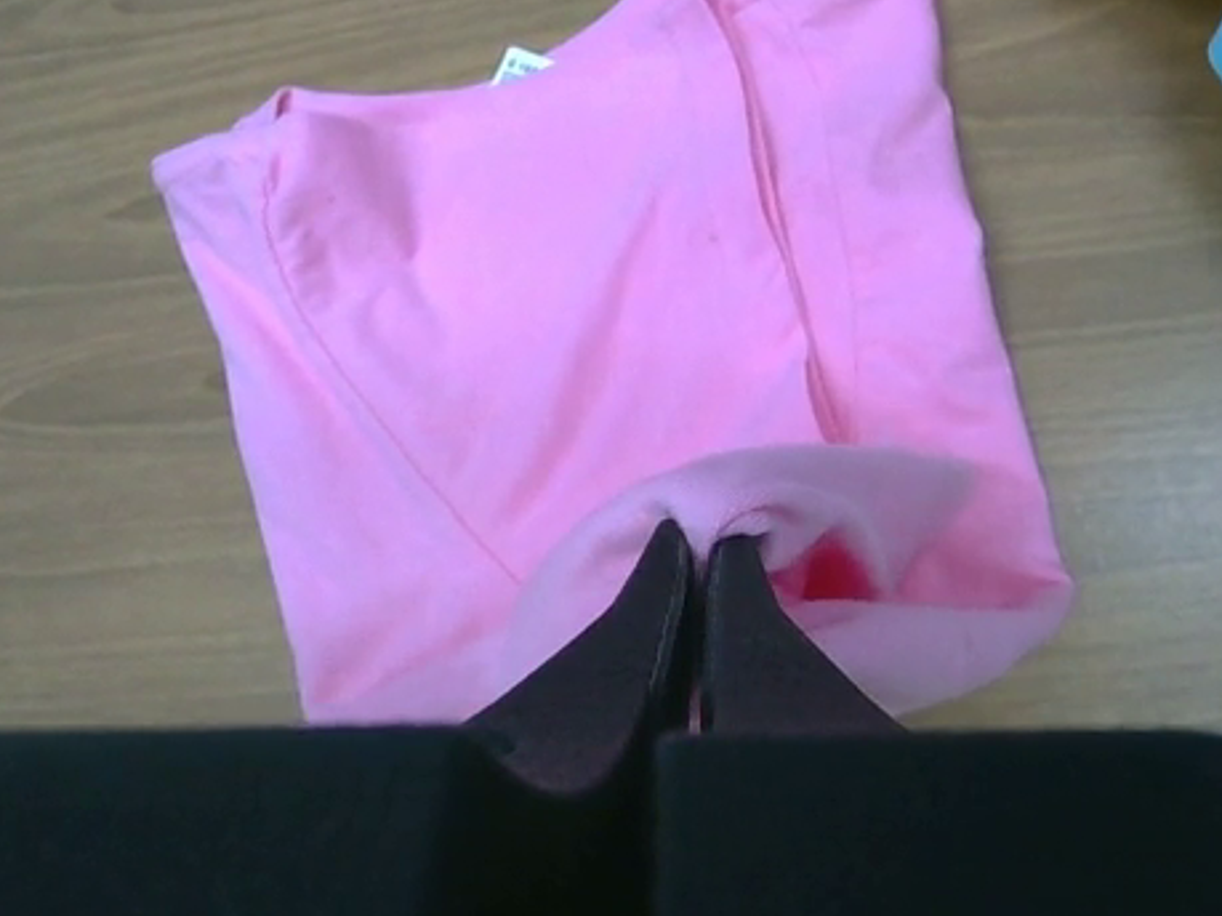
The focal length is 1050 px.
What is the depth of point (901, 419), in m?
0.32
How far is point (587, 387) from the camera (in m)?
0.35
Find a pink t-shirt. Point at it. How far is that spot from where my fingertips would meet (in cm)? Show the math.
Where the fingertips would meet: pixel (704, 548), depth: about 14.9 cm
Pink t-shirt: pixel (600, 296), depth: about 35.8 cm
Forward = object depth - fingertip depth = 35.8 - 14.9 = 20.9 cm
Right of the fingertips: about -4.4 cm
Down from the fingertips: about -5.8 cm
Total distance = sqrt(forward^2 + right^2 + down^2) = sqrt(20.9^2 + (-4.4)^2 + (-5.8)^2) = 22.1 cm
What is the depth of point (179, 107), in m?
0.42
